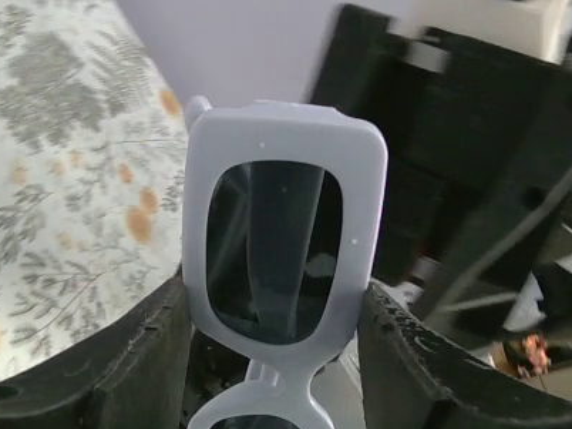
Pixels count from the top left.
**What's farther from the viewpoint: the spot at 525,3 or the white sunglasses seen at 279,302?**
spot at 525,3

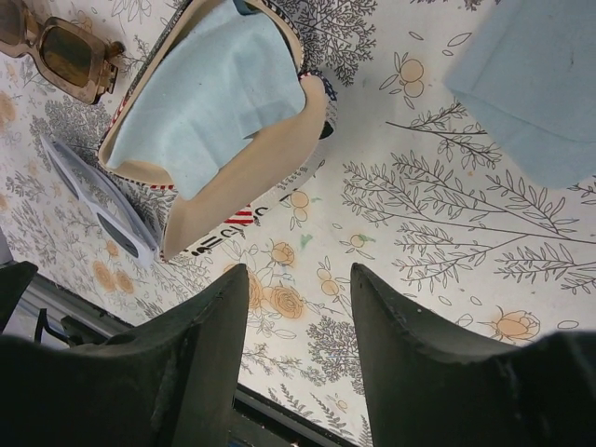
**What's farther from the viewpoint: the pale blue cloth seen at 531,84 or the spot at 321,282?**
spot at 321,282

